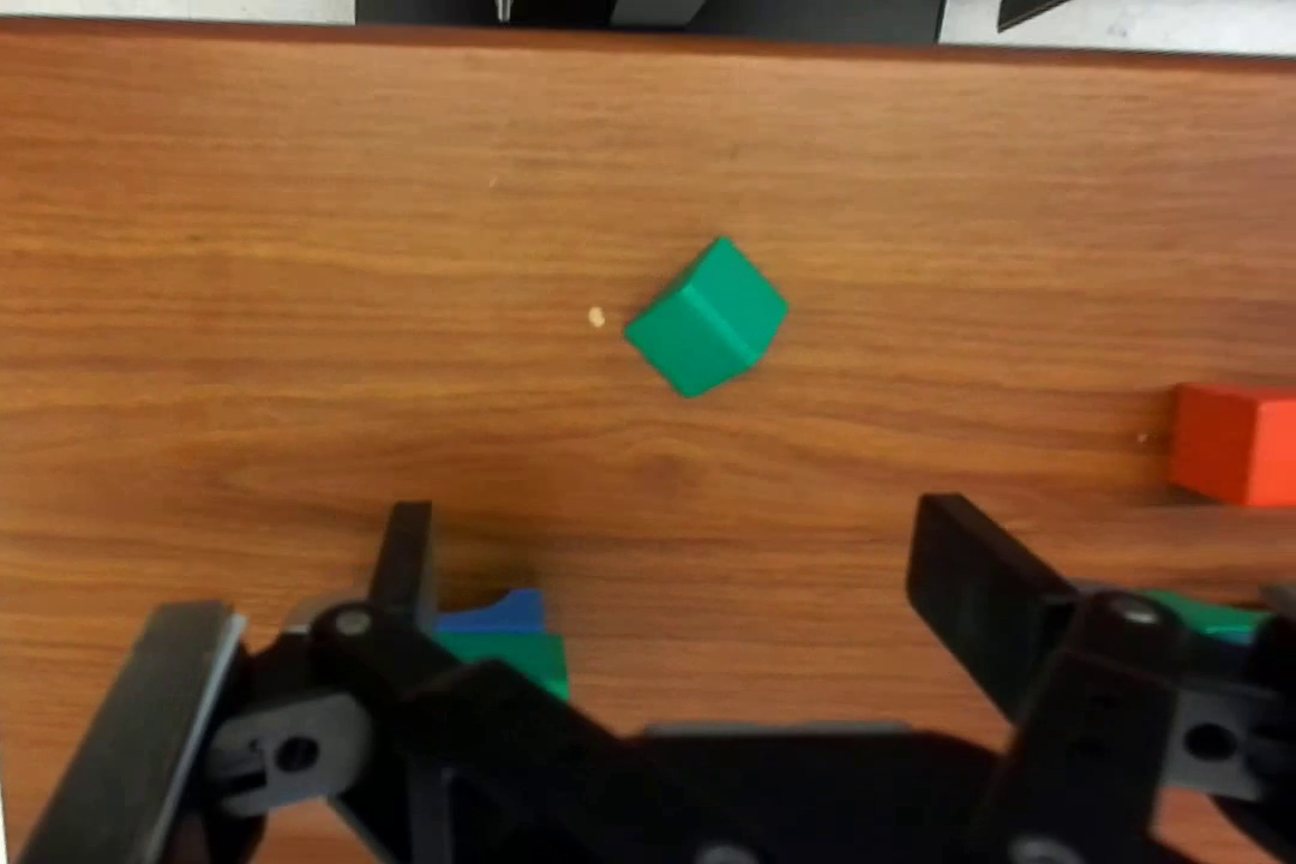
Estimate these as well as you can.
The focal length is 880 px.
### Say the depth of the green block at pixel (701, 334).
About 23.8cm from the camera.

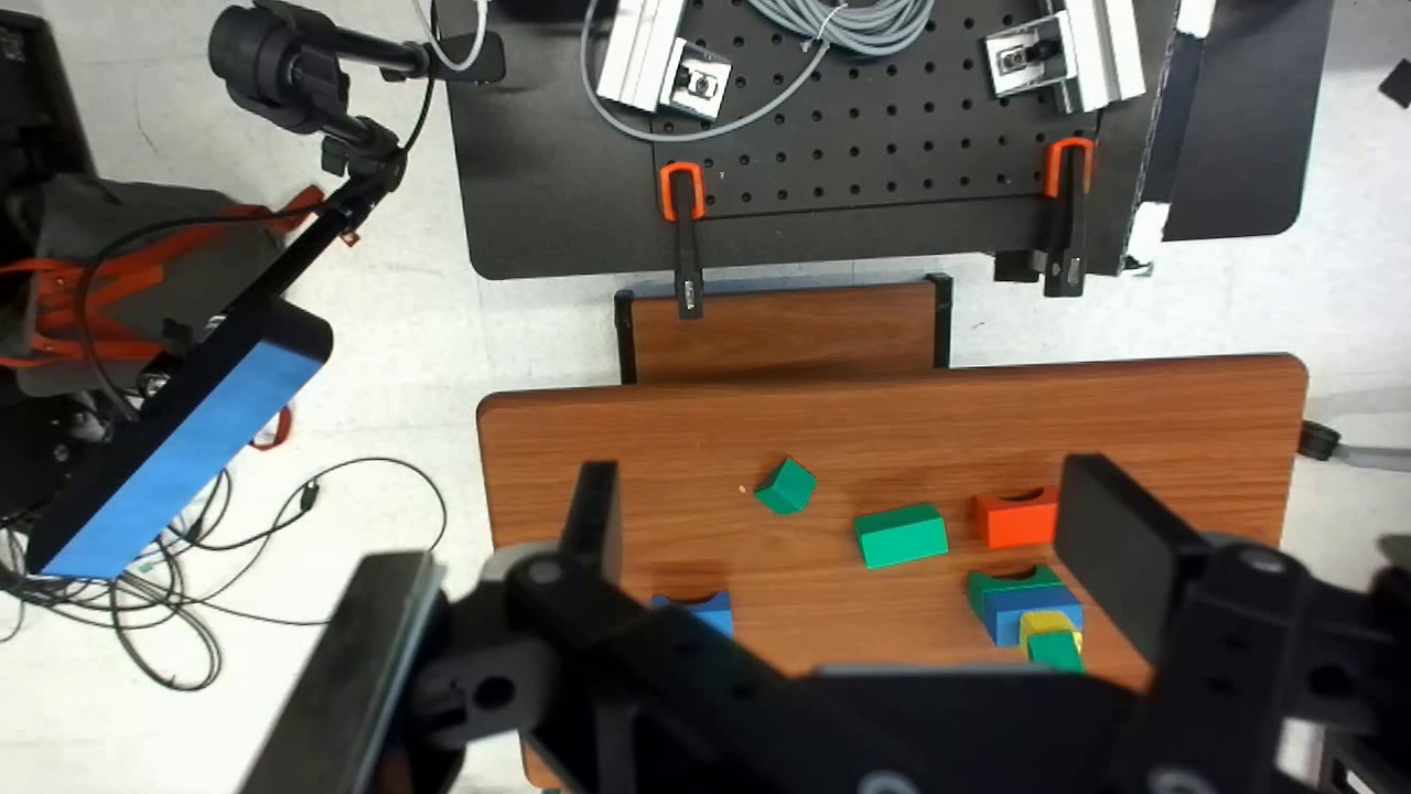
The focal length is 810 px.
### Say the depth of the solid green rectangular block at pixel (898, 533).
About 59.2cm from the camera.

